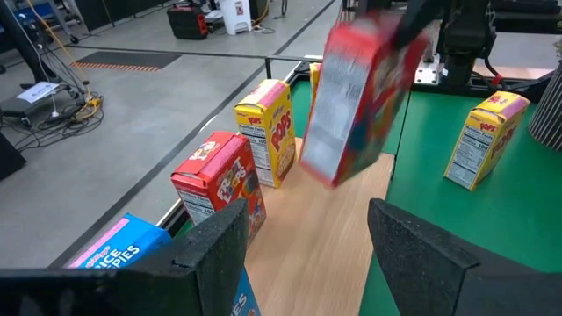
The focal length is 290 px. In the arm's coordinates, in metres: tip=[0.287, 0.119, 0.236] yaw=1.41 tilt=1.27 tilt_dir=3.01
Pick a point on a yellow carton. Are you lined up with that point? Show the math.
Yellow carton: at (494, 118)
Spot straight below the gripper: below the image
Offset right in the image ≈ 0.236 m
Offset up in the image ≈ 0.230 m
Image right, in the arm's axes = (cos(yaw), sin(yaw)) = (cos(1.41), sin(1.41)) = (0.160, 0.987)
Image up, in the arm's axes = (-sin(yaw), cos(yaw)) = (-0.987, 0.160)
Move = offset right * image right + offset up * image up = 0.236 * (0.160, 0.987) + 0.230 * (-0.987, 0.160) = (-0.189, 0.270) m
New position = tip + move = (0.287, 0.119) + (-0.189, 0.270) = (0.098, 0.389) m
Distance to move = sqrt((-0.189)^2 + 0.270^2) = 0.330 m
Lined up (within 0.02 m)? 0.330 >= 0.02, so no
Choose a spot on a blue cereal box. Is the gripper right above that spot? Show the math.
Blue cereal box: at (133, 237)
Spot straight below the gripper: below the image
Offset right in the image ≈ -0.122 m
Offset up in the image ≈ 0.049 m
Image right, in the arm's axes = (cos(yaw), sin(yaw)) = (cos(1.41), sin(1.41)) = (0.160, 0.987)
Image up, in the arm's axes = (-sin(yaw), cos(yaw)) = (-0.987, 0.160)
Move = offset right * image right + offset up * image up = -0.122 * (0.160, 0.987) + 0.049 * (-0.987, 0.160) = (-0.068, -0.113) m
New position = tip + move = (0.287, 0.119) + (-0.068, -0.113) = (0.219, 0.006) m
Distance to move = sqrt((-0.068)^2 + (-0.113)^2) = 0.132 m
Lined up (within 0.02 m)? 0.132 >= 0.02, so no
